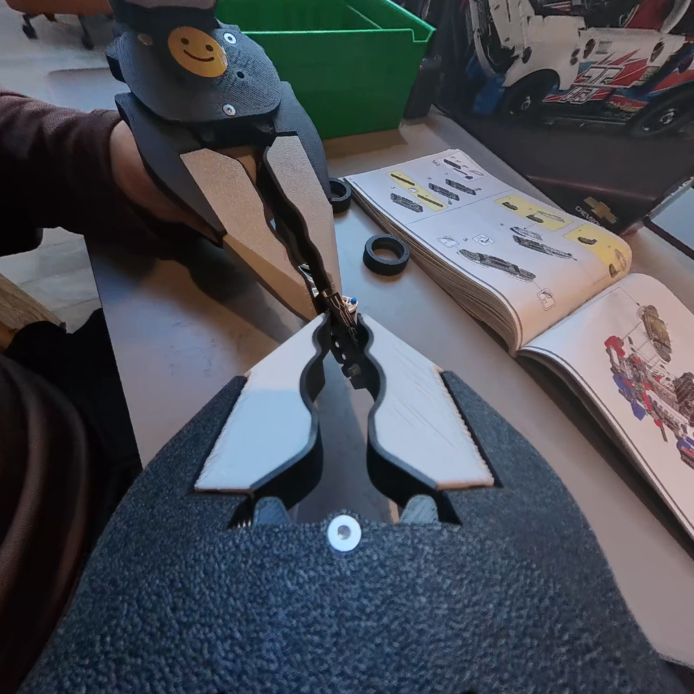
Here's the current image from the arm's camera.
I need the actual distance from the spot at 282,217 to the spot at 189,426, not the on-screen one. 13.2 centimetres
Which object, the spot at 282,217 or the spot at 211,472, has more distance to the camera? the spot at 282,217
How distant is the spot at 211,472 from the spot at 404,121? 52.9 centimetres
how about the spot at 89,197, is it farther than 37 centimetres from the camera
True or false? false
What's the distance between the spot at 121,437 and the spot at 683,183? 58.3 centimetres
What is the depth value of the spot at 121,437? 26.9 centimetres
